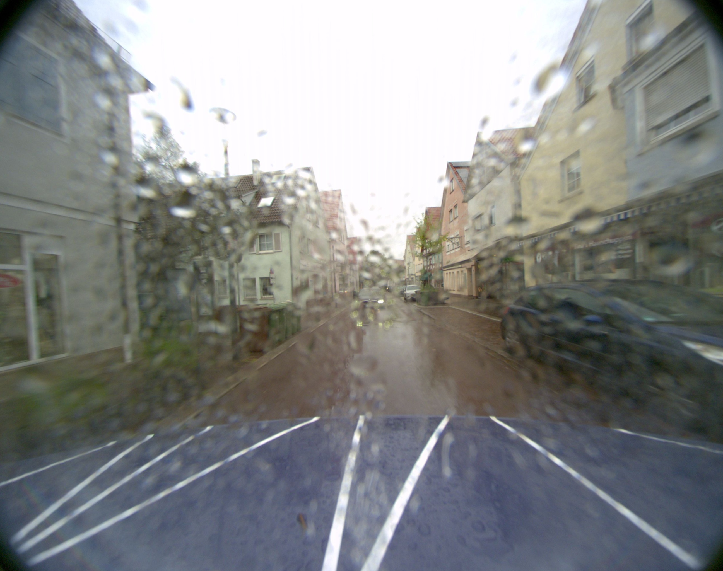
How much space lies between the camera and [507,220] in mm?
13829

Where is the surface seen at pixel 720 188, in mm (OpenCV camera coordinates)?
(7147, -1992, 5076)

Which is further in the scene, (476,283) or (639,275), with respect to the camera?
(476,283)

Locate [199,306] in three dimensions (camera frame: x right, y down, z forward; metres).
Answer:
(-5.65, 0.62, 8.80)

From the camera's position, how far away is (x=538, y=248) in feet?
37.2

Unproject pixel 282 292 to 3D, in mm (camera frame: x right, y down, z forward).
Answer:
(-5544, 270, 17403)

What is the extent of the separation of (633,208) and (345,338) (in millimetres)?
8533

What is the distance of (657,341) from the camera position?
107 inches

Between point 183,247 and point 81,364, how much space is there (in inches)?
187

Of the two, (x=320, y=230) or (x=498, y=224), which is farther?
(x=320, y=230)

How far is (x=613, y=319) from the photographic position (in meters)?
3.13

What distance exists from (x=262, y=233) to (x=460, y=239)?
1682 centimetres

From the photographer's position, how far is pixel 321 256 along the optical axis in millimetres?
23312

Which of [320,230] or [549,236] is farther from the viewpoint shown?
[320,230]

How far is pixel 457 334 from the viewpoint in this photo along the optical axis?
27.0 ft

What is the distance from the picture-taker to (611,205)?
7.73 meters

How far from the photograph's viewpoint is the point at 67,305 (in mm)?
4604

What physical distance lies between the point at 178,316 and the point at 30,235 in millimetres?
4752

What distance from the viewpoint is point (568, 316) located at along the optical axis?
4036 millimetres

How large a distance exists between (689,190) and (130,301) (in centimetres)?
1205

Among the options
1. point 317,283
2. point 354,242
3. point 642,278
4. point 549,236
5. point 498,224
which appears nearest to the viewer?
point 642,278

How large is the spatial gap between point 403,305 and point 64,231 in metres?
18.4

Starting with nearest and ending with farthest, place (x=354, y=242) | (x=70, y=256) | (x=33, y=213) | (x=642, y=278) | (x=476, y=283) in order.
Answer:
(x=33, y=213) → (x=70, y=256) → (x=642, y=278) → (x=476, y=283) → (x=354, y=242)
